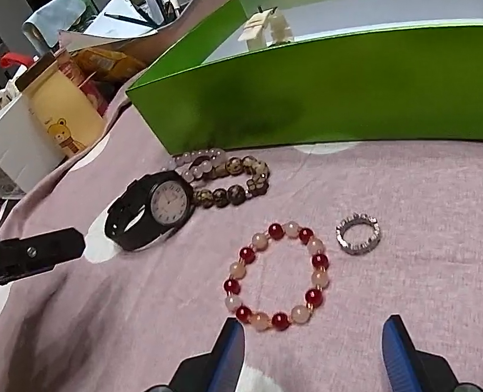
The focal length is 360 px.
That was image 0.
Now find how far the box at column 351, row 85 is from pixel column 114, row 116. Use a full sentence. From pixel column 114, row 116 to the box at column 351, row 85 it is 362mm.
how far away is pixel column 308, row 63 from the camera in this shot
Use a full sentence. Measured from the camera, pixel column 308, row 63 is 189mm away.
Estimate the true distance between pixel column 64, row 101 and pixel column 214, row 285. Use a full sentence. The straight-line distance between pixel column 64, row 101 and pixel column 214, row 285 is 352mm.
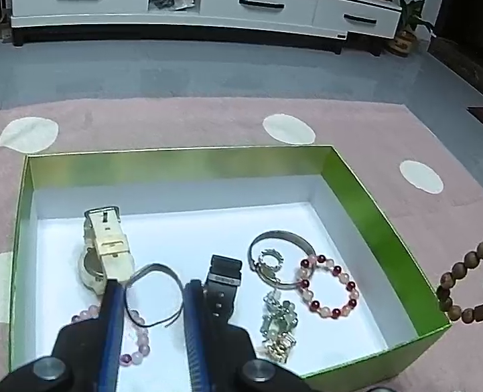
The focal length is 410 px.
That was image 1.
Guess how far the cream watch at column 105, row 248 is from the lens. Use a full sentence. By my estimate, the cream watch at column 105, row 248 is 259mm from the camera.
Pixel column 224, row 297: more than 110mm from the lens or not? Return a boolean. True
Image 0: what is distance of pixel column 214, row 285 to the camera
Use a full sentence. The camera sees pixel column 214, row 285 at a depth of 193mm.
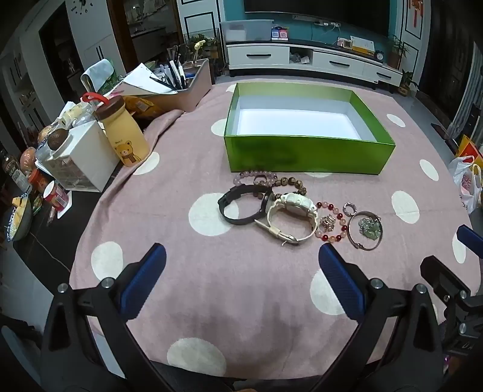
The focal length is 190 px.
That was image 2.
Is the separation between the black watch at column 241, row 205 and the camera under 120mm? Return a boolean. False
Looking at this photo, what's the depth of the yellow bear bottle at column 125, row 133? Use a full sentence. Looking through the camera, the yellow bear bottle at column 125, row 133 is about 286mm away.
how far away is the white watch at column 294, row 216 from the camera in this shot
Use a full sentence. In this image, the depth of the white watch at column 294, row 216 is roughly 246mm.
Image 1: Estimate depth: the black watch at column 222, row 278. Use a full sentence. The distance from the camera to the black watch at column 222, row 278 comes out to 254mm.
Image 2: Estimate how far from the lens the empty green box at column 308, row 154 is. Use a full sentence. The range from the camera to the empty green box at column 308, row 154 is 255mm.
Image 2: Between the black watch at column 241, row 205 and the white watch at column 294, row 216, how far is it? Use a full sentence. distance from the white watch at column 294, row 216 to the black watch at column 241, row 205 is roughly 76mm
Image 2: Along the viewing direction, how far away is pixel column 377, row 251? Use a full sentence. Pixel column 377, row 251 has a depth from the camera of 198mm.
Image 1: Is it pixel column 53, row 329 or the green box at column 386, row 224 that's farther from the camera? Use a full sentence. For pixel column 53, row 329 versus the green box at column 386, row 224, the deeper object is the green box at column 386, row 224.
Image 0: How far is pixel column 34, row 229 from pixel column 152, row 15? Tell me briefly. Straight-line distance, pixel column 34, row 229 to pixel column 152, row 15: 354mm.
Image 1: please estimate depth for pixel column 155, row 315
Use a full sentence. From where the picture was taken, pixel column 155, row 315 is about 292mm away.
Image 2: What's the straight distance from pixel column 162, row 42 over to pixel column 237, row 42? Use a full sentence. The 3D distance between pixel column 162, row 42 and pixel column 237, row 42 comes to 2397mm.
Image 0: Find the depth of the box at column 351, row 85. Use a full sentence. From where the picture was taken, the box at column 351, row 85 is about 189mm away.
